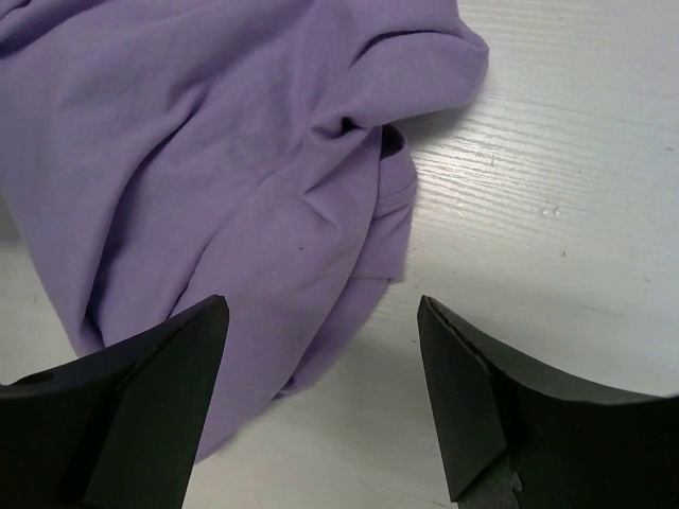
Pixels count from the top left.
Ranking the point at (506, 321) and the point at (598, 473) by distance from the camera, which comes out farther?
I think the point at (506, 321).
I wonder if the point at (439, 467) is further away from the camera than the point at (317, 33). Write 1 for yes and 0 for no.
1
Tell me the distance from the camera to the point at (620, 306).
The point at (620, 306) sits about 8.2 inches away.
